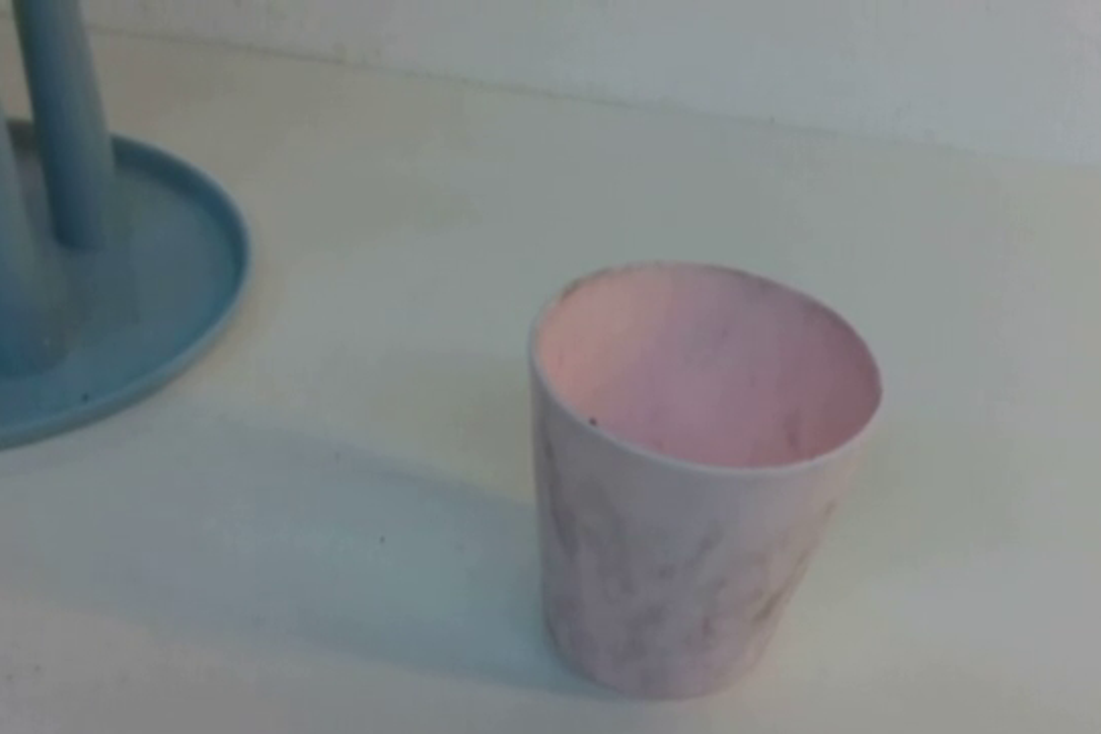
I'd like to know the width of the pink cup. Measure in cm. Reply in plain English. The real width of the pink cup is roughly 6.7 cm.
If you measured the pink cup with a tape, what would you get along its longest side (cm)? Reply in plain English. At its longest, the pink cup measures roughly 10.3 cm.
